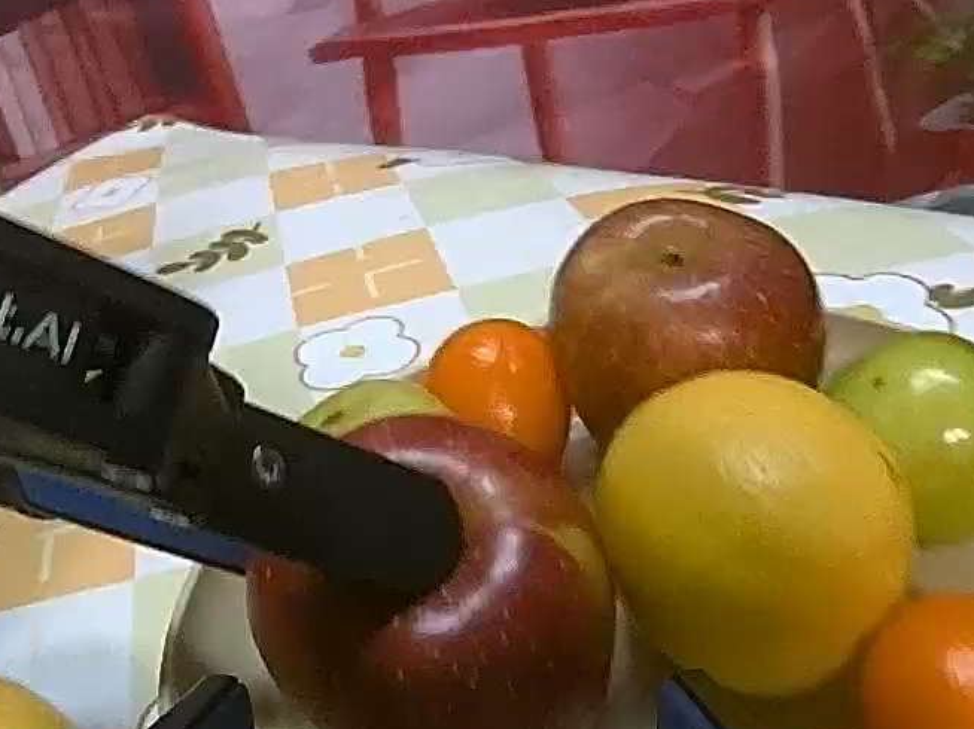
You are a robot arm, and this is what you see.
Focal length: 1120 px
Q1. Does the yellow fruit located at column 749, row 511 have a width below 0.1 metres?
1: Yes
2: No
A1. 1

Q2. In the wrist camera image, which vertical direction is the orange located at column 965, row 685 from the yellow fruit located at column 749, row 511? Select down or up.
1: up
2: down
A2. 2

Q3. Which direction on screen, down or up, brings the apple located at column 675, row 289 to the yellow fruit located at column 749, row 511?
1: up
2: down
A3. 2

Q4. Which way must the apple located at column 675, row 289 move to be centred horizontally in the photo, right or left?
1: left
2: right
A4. 1

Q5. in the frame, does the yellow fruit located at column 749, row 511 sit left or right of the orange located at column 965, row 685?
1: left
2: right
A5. 1

